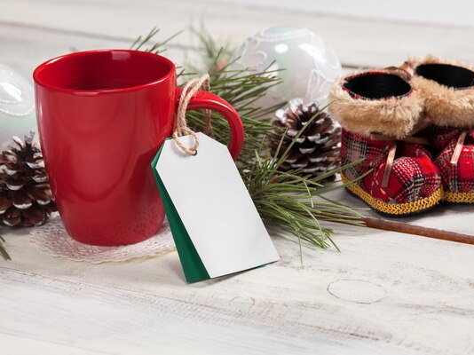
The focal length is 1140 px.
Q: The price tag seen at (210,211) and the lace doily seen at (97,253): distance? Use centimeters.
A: Approximately 7.3 cm.
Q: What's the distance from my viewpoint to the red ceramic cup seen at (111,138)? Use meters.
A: Approximately 0.634 m.
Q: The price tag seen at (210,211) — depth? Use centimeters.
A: Approximately 64.7 cm.
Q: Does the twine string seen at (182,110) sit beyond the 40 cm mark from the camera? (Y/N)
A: Y.
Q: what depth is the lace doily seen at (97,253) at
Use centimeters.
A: Approximately 66.3 cm.
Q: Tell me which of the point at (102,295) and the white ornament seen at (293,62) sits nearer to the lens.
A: The point at (102,295).
